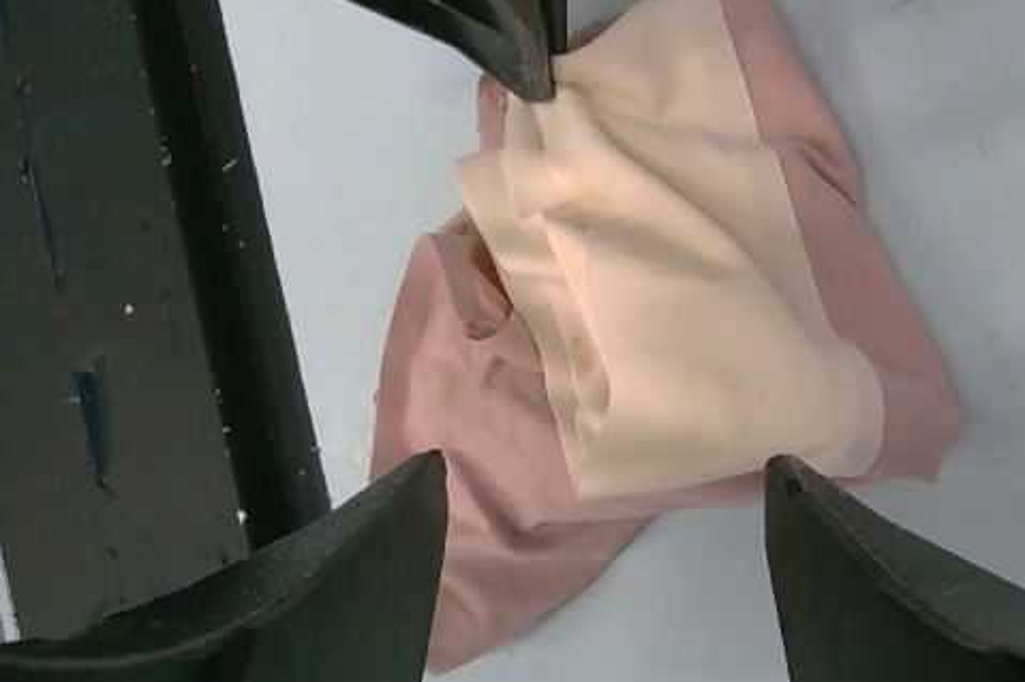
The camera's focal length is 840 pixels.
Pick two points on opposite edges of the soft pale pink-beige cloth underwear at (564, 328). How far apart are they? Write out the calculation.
Real span ≈ 15.3 cm
Edges: (379, 402), (859, 212)
Apparent span = √((859 - 379)² + (402 - 212)²) = 516 px
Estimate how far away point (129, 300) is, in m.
0.313
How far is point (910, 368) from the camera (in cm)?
21.5
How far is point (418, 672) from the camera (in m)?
0.126
